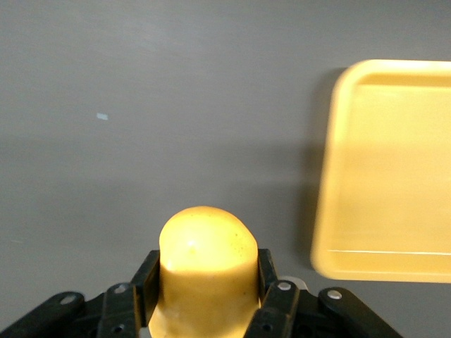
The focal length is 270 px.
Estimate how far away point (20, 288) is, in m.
0.391
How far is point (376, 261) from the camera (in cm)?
35.0
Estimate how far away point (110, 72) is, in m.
0.306
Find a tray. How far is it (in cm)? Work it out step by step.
Position in the image: (382, 227)
Edges: (380, 280), (386, 60)
Apparent size = sqrt((386 - 380)**2 + (280 - 60)**2) = 220 px
Real size ~ 25.8 cm
Depth = focal length * real size / apparent size = 270 * 25.8 / 220 = 31.7 cm
